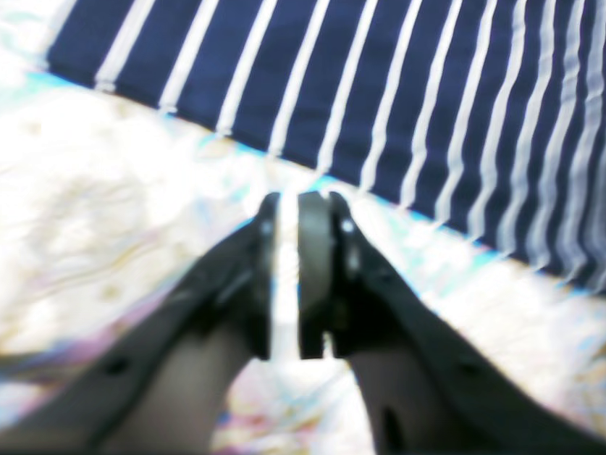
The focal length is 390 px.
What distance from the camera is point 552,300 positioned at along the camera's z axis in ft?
0.854

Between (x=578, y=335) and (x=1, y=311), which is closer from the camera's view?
(x=1, y=311)

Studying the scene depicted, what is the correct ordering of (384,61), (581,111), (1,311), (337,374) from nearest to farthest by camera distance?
(1,311)
(337,374)
(384,61)
(581,111)

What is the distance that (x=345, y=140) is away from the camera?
0.213 meters

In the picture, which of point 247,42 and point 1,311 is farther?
point 247,42

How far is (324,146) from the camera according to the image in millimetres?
208

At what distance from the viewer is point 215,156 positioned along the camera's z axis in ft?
0.608

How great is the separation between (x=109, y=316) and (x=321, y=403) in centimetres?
10.5

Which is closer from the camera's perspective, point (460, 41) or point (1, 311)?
point (1, 311)

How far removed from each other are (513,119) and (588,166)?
7.8 cm

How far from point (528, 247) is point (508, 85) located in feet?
0.359

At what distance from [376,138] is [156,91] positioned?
0.377 feet

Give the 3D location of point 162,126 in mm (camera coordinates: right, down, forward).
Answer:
(-63, -45, 178)

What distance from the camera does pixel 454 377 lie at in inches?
2.36

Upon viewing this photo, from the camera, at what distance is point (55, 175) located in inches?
6.28

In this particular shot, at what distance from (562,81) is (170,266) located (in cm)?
29.9

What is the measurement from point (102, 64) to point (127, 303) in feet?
0.337

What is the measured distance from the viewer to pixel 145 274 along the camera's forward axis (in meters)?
0.168

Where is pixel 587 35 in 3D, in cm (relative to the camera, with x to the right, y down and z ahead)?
(22.1, -14.9, 30.9)

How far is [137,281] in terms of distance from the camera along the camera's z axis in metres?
0.166

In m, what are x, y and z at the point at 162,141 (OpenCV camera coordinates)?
(-0.063, -0.038, 0.177)

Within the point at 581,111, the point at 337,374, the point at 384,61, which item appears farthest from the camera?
the point at 581,111

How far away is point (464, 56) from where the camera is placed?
0.835ft
